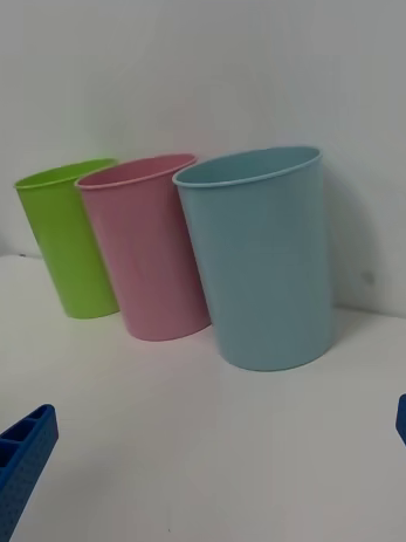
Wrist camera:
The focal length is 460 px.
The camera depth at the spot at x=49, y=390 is 22.7 inches.
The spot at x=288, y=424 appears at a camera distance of 17.0 inches.
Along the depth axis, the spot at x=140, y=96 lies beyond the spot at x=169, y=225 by 4.6 inches.
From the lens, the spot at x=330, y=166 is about 21.5 inches away.
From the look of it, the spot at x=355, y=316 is 23.0 inches from the camera.
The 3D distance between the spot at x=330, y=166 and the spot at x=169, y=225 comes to 8.1 inches.
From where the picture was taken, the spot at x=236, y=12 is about 21.3 inches away.
